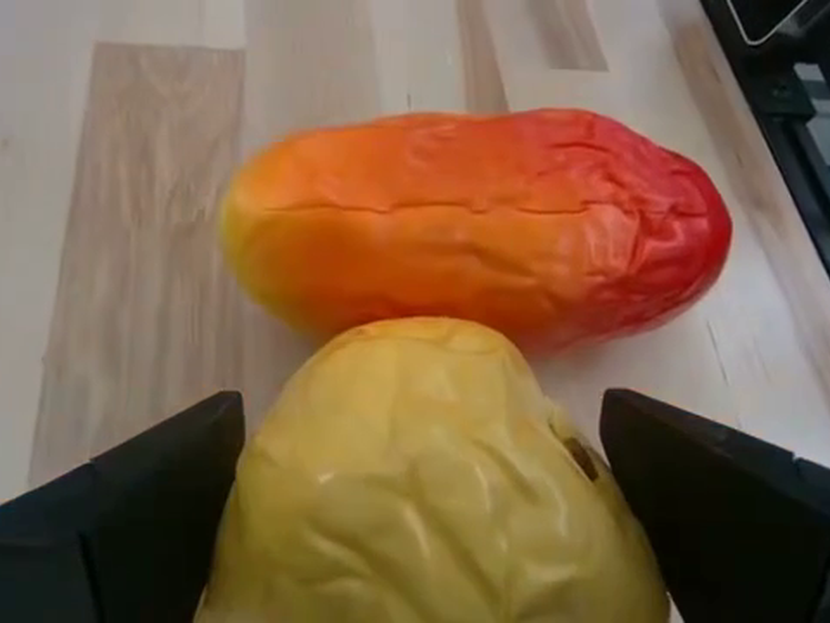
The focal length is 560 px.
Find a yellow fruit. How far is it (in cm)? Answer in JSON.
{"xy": [426, 468], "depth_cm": 7.4}
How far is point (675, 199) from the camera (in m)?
0.11
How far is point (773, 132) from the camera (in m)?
0.19
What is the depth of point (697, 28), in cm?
20.0
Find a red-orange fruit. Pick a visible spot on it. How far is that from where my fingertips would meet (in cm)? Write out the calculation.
Where the fingertips would meet: at (430, 415), depth ≈ 11.0 cm
Red-orange fruit: at (488, 218), depth ≈ 10.0 cm
Forward = object depth − fingertip depth = 10.0 − 11.0 = -1.0 cm
Right of the fingertips ≈ 0.9 cm
Down from the fingertips ≈ -3.7 cm
Total distance = √(forward² + right² + down²) = √((-1.0)² + 0.9² + (-3.7)²) = 3.9 cm
